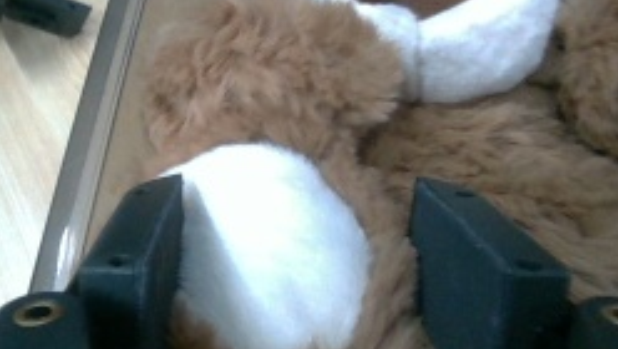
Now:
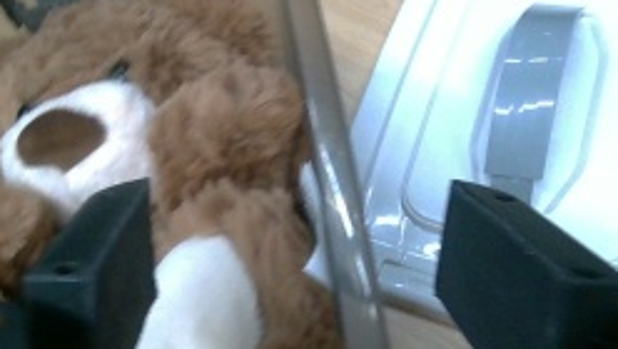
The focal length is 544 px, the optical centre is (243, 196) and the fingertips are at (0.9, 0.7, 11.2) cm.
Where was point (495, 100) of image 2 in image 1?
out of view
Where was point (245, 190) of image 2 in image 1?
out of view
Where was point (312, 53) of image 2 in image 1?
out of view
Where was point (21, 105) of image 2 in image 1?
out of view
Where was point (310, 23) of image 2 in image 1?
out of view
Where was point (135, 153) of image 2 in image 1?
[526, 11]
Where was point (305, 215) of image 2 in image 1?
out of view
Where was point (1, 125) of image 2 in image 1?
out of view
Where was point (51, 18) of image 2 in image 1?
out of view
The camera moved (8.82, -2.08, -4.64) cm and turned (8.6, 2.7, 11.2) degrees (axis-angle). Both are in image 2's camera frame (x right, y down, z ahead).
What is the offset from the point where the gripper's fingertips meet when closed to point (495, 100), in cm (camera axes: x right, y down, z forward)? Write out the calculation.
Match in image 1: out of view, so can't triangulate
Depth by eye ≈ 24.5 cm
Right of the camera = (x - centre x) · depth / focal length = (495 - 243) · 24.5 / 544 = 11.3 cm
Down from the camera = (y - centre y) · depth / focal length = (100 - 196) · 24.5 / 544 = -4.3 cm
From the fingertips = (right, down, depth) - fingertips = (11.3, -4.3, 24.5) - (0.9, 0.7, 11.2) = (10.4, -5.0, 13.3) cm
Between the fingers? no
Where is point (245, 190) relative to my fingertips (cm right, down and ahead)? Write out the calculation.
Match in image 1: out of view, so can't triangulate
Depth by eye ≈ 15.2 cm
Right of the camera = (x - centre x) · depth / focal length = (245 - 243) · 15.2 / 544 = 0.1 cm
Down from the camera = (y - centre y) · depth / focal length = (190 - 196) · 15.2 / 544 = -0.2 cm
From the fingertips = (right, down, depth) - fingertips = (0.1, -0.2, 15.2) - (0.9, 0.7, 11.2) = (-0.8, -0.9, 4.0) cm
Between the fingers? no
